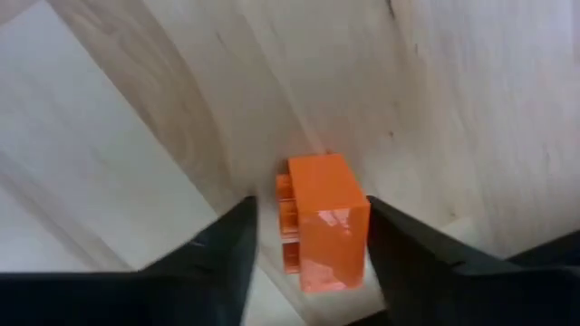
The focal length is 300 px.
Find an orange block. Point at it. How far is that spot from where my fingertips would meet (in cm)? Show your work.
Where the fingertips would meet: at (316, 211), depth ≈ 10.9 cm
Orange block: at (329, 200), depth ≈ 8.3 cm
Forward = object depth − fingertip depth = 8.3 − 10.9 = -2.6 cm
Right of the fingertips ≈ 0.1 cm
Down from the fingertips ≈ -0.7 cm
Straight-line distance = √(forward² + right² + down²) = √((-2.6)² + 0.1² + (-0.7)²) = 2.7 cm
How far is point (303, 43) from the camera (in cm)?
8.8
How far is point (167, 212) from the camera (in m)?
0.111
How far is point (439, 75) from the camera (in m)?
0.096
